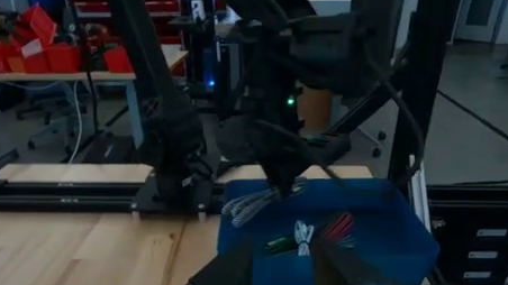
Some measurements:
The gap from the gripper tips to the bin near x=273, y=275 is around 31.7 centimeters.
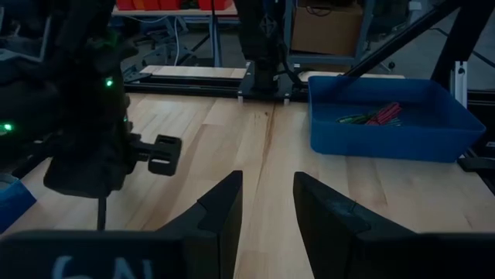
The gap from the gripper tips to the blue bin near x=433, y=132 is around 37.7 centimeters.
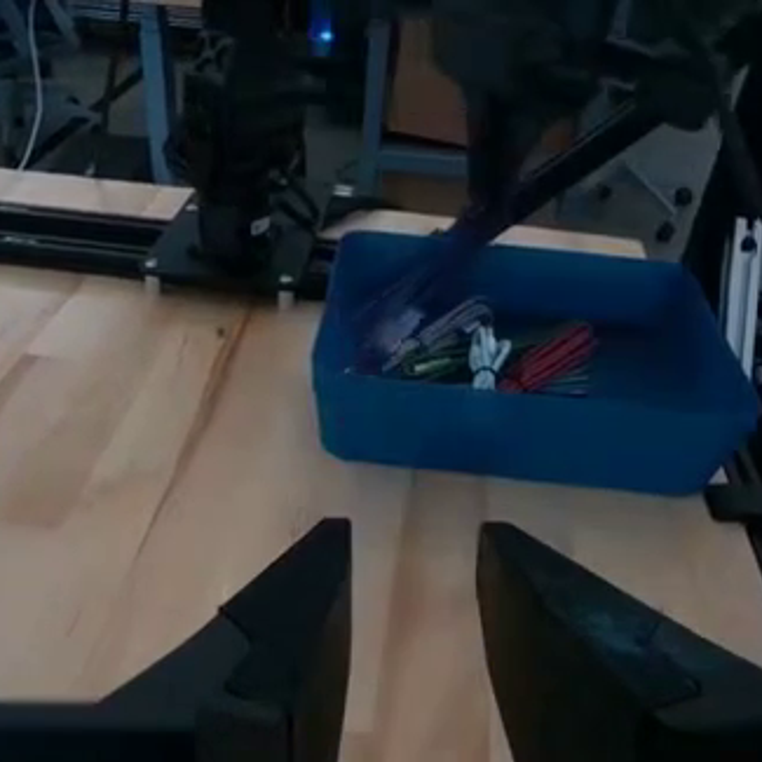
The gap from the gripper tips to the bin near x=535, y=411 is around 33.0 centimeters.
